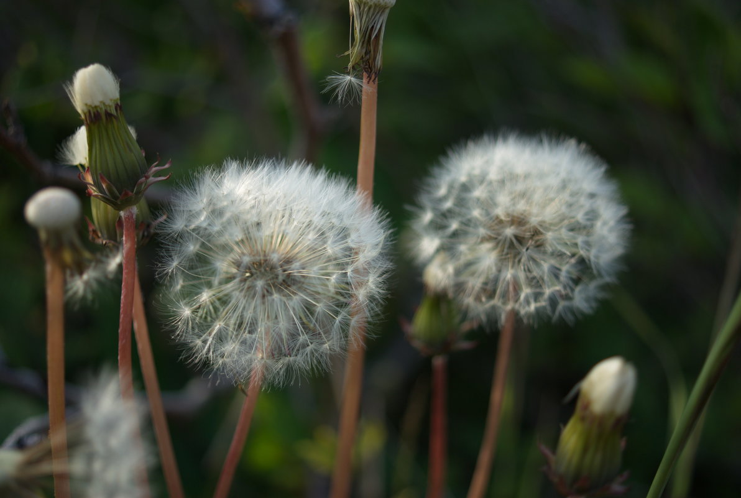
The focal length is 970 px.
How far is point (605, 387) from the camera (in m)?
0.186
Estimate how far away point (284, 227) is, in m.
0.193
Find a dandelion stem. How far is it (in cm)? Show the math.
Location: (127, 304)
Opposite edges: (124, 400), (130, 207)
Span in the image = sqrt((130 - 124)^2 + (400 - 207)^2) = 193 px
Physical span: about 3.3 cm
Depth = focal length * physical span / span in the image = 970 * 3.3 / 193 = 16.6 cm
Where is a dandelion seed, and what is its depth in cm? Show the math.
Location: (271, 267)
Opposite edges: (169, 308), (386, 223)
Span in the image = sqrt((386 - 169)^2 + (308 - 223)^2) = 233 px
Physical span: about 4.5 cm
Depth = focal length * physical span / span in the image = 970 * 4.5 / 233 = 18.7 cm
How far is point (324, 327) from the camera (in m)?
0.187
